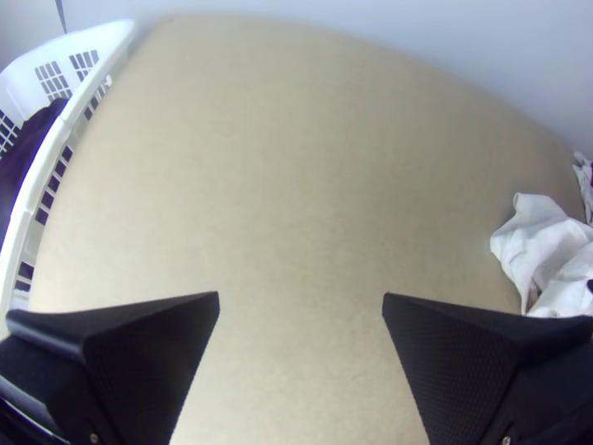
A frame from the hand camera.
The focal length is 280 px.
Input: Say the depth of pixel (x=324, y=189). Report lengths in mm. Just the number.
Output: 277
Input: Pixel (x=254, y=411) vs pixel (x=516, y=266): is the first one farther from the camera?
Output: No
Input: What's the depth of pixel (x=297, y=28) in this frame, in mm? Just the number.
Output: 391
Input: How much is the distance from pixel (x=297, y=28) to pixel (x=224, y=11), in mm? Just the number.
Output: 201
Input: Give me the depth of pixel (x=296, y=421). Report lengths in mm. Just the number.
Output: 192
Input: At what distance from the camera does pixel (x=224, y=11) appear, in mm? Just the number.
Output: 456
